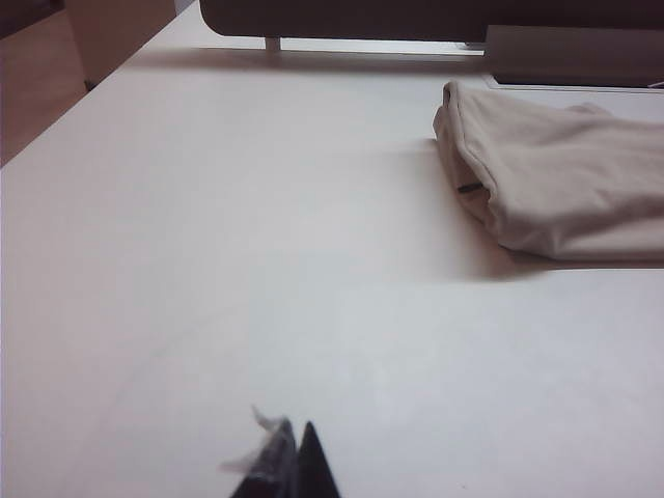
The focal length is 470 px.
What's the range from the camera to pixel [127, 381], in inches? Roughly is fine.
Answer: 10 inches.
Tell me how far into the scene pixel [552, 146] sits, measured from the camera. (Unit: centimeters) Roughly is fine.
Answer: 43 centimeters.
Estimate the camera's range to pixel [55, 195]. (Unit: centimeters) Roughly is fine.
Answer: 39 centimeters.
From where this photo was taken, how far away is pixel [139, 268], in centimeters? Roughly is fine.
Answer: 32 centimeters.
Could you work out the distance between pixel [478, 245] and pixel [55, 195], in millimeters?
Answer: 343 millimeters.
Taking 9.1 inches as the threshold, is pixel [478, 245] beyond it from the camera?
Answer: Yep.
